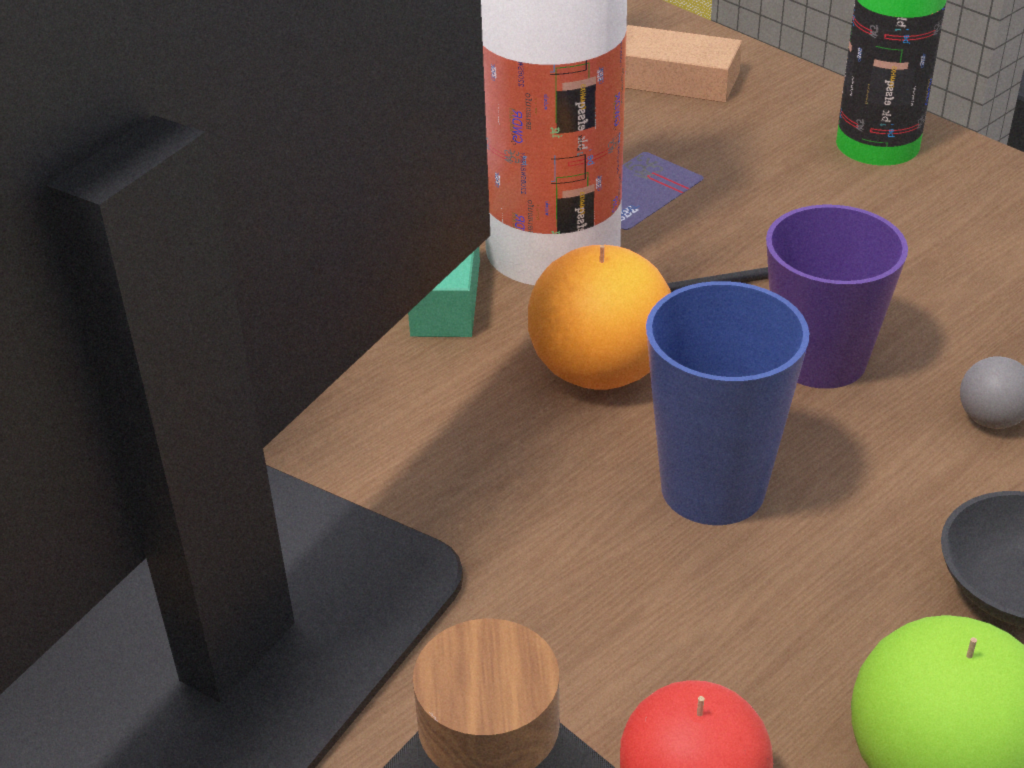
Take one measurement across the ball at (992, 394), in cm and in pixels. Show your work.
Real span: about 3.8 cm
Edge pixels: (992, 357), (992, 427)
Span in pixels = 427 - 357 = 70 px
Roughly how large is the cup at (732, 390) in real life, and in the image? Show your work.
Real span: about 12.4 cm
Edge pixels: (722, 281), (745, 518)
Span in pixels = sqrt((745 - 722)^2 + (518 - 281)^2) = 238 px
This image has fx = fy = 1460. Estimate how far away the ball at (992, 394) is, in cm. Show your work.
Distance = focal length * real span / span in pixels = 1460 * 3.8 / 70 = 79.3 cm
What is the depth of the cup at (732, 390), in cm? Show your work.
Distance = focal length * real span / span in pixels = 1460 * 12.4 / 238 = 76.1 cm
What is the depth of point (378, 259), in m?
0.715
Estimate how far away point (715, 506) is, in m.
0.751
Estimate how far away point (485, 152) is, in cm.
77.4
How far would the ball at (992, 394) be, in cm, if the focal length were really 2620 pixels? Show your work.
Distance = focal length * real span / span in pixels = 2620 * 3.8 / 70 = 142.2 cm
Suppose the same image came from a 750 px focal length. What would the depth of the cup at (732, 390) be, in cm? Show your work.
Distance = focal length * real span / span in pixels = 750 * 12.4 / 238 = 39.1 cm
